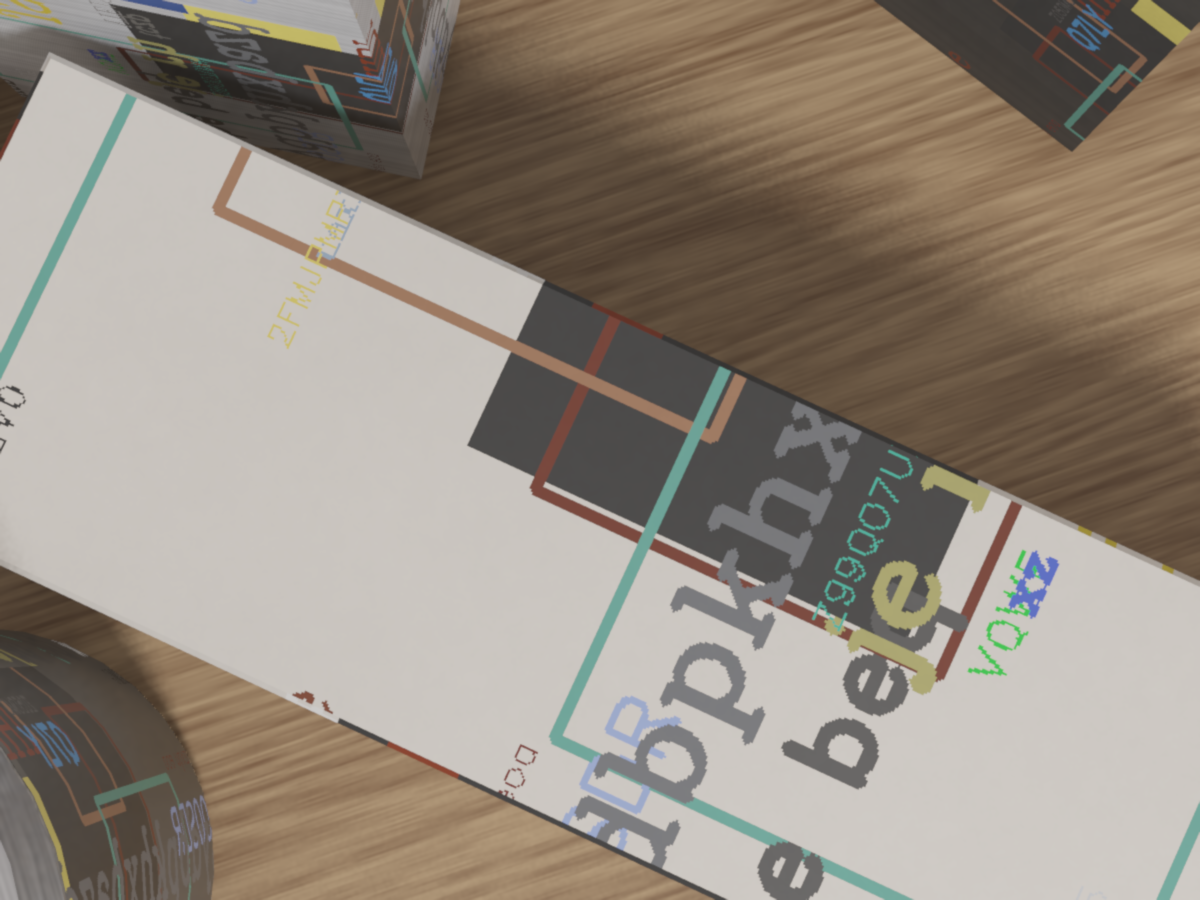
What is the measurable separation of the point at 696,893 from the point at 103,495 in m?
0.120

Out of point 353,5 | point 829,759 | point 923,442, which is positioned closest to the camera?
point 353,5

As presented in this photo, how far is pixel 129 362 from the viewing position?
0.315m

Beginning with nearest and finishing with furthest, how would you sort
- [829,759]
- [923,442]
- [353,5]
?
[353,5] < [829,759] < [923,442]

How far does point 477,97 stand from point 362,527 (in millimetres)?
99

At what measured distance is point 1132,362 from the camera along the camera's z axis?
383 mm

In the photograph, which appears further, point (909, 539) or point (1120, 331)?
point (1120, 331)

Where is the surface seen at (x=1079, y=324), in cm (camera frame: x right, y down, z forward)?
(7.6, -2.0, 38.3)

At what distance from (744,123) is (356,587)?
0.115 m

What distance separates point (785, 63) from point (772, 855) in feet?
0.451

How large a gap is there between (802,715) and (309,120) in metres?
0.116

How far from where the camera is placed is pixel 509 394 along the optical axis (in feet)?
1.031

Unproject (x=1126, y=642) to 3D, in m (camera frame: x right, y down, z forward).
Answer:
(0.068, 0.025, 0.312)

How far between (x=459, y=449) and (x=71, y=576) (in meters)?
0.053

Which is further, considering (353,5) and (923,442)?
(923,442)

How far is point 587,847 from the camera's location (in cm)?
37.7

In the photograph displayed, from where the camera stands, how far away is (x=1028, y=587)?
1.025 ft

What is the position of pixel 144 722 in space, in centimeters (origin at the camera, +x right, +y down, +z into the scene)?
(-6.8, 4.0, 35.7)

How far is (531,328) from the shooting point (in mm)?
315

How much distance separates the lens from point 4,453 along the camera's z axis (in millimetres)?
314

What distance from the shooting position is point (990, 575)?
0.313 meters

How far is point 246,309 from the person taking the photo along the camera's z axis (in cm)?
31.5
